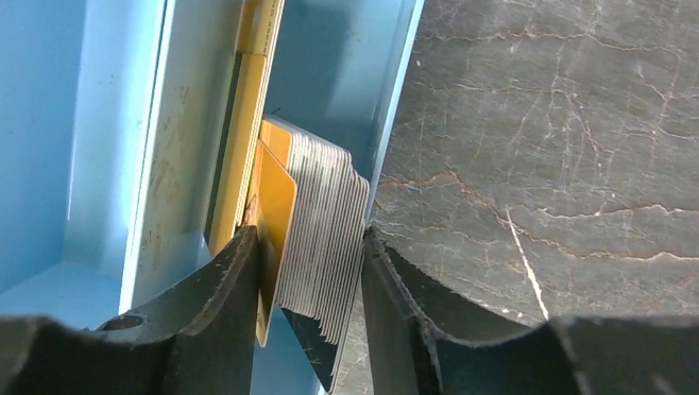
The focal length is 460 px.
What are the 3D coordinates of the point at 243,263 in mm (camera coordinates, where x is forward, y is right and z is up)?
(108, -25, -16)

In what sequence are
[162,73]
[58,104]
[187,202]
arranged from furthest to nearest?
[58,104] > [187,202] > [162,73]

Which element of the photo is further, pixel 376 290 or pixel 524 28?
pixel 524 28

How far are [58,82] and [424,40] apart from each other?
16.3cm

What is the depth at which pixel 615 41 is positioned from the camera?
0.196m

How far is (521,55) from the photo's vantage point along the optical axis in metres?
0.199

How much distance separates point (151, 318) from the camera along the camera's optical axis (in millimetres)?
74

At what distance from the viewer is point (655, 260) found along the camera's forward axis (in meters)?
0.215

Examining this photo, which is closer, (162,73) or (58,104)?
(162,73)

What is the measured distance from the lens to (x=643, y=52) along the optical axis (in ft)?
0.644

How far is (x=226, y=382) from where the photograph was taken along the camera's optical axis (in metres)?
0.086

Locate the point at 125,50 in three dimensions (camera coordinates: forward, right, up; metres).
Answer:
(0.203, -0.103, 0.068)

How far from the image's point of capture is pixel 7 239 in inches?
7.20

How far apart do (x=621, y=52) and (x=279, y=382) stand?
19.1cm

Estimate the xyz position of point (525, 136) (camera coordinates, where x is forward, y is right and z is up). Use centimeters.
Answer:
(20.6, 7.7, 2.7)

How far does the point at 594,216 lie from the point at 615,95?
0.053 m

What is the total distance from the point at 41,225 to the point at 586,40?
0.255 meters

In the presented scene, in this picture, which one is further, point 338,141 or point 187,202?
point 338,141

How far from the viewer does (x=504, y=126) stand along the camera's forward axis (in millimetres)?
206

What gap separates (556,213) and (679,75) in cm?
7.4

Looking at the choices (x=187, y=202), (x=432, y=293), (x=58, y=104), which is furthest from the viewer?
(x=58, y=104)

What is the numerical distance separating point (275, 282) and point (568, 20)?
16.2cm

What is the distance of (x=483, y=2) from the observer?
0.195 metres
